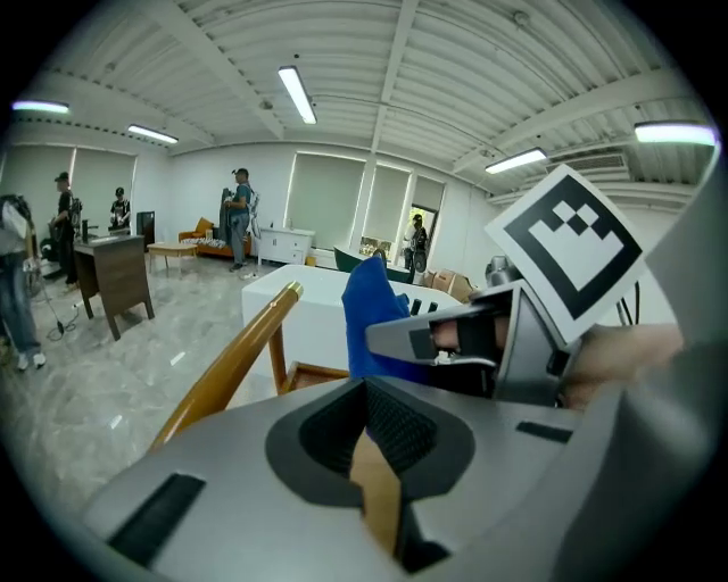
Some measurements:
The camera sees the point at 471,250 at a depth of 3.47 metres.
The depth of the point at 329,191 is 3.18 metres.
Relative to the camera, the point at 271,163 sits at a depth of 2.74 metres.
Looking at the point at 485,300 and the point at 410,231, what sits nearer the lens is the point at 485,300.
